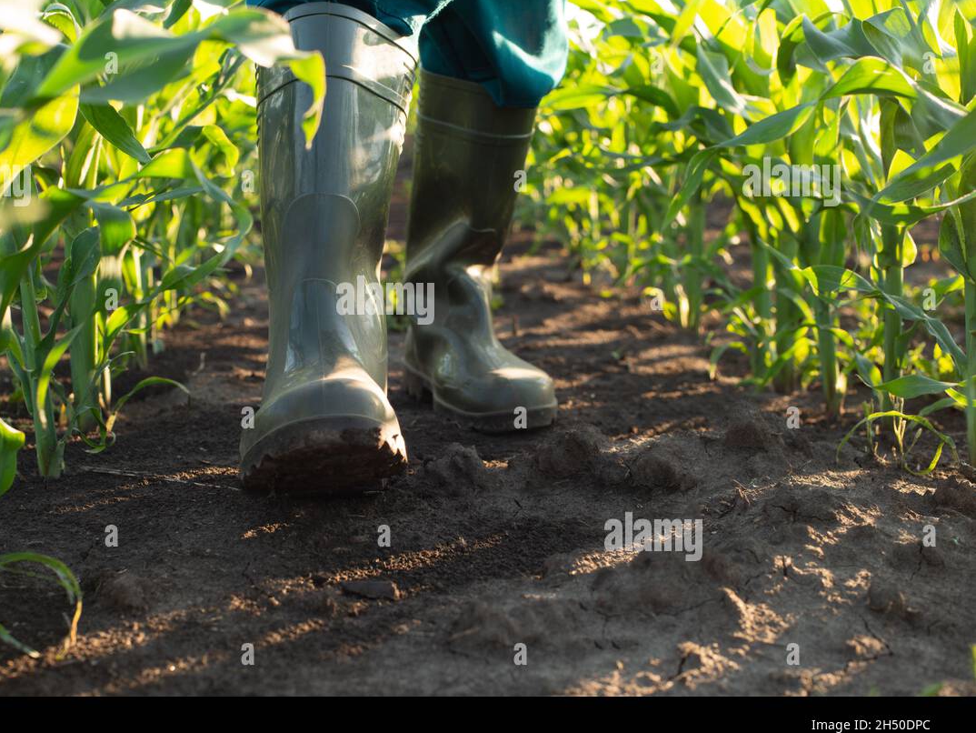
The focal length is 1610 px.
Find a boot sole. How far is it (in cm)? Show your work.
Position in the image: (325, 457)
Edges: (242, 466), (404, 446)
Apparent size = sqrt((404 - 242)^2 + (466 - 446)^2) = 163 px
Real size: about 11.5 cm
Depth = focal length * real size / apparent size = 1610 * 11.5 / 163 = 113.6 cm
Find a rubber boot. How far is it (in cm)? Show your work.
Position in the image: (330, 260)
Edges: (315, 490), (341, 8)
Apparent size = sqrt((341 - 315)^2 + (490 - 8)^2) = 483 px
Real size: about 35.9 cm
Depth = focal length * real size / apparent size = 1610 * 35.9 / 483 = 119.7 cm
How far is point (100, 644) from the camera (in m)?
0.986
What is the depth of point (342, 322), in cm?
120.3
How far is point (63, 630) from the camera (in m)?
0.999
